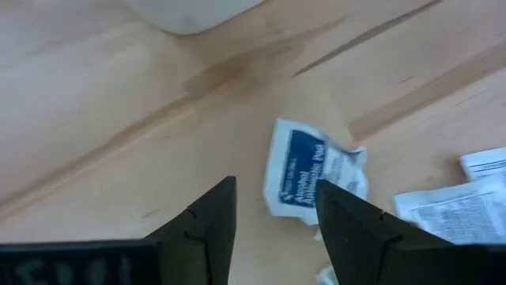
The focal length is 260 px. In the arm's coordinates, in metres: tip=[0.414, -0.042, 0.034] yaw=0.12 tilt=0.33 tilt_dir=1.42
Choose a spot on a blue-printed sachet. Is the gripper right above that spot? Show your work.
Blue-printed sachet: at (307, 171)
Going straight down, the gripper lands at: (272, 182)
Error right in the picture: about 0.018 m
Error up in the picture: about 0.005 m
Picture right, in the arm's axes = (cos(yaw), sin(yaw)) = (cos(0.12), sin(0.12)) = (0.993, 0.120)
Picture up, in the arm's axes = (-sin(yaw), cos(yaw)) = (-0.120, 0.993)
Move = error right * picture right + error up * picture up = 0.018 * (0.993, 0.120) + 0.005 * (-0.120, 0.993) = (0.017, 0.007) m
Goal = tip + move = (0.414, -0.042) + (0.017, 0.007) = (0.431, -0.035) m
Distance to move = sqrt(0.017^2 + 0.007^2) = 0.018 m
Lined up (within 0.02 m)? 0.018 < 0.02, so yes
